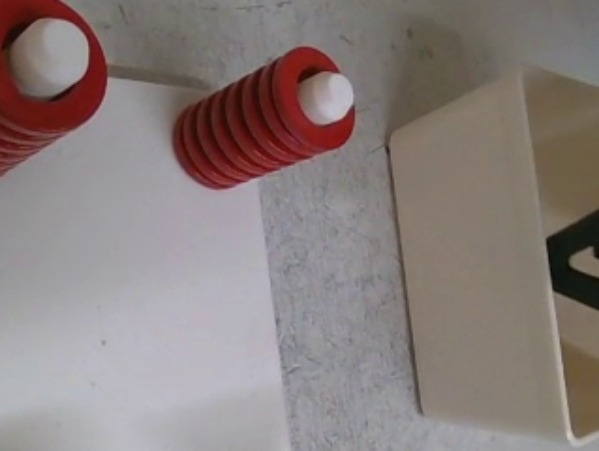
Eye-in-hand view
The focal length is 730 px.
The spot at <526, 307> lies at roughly 27.2 cm from the camera.
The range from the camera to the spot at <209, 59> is 27.0 cm.
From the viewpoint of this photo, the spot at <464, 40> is 39.3 cm away.
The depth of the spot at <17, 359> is 19.2 cm.
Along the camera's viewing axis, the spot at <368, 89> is 33.0 cm out.
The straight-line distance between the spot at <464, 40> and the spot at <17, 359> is 29.1 cm.
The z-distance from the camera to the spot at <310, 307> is 28.3 cm.
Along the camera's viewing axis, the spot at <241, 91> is 21.7 cm out.
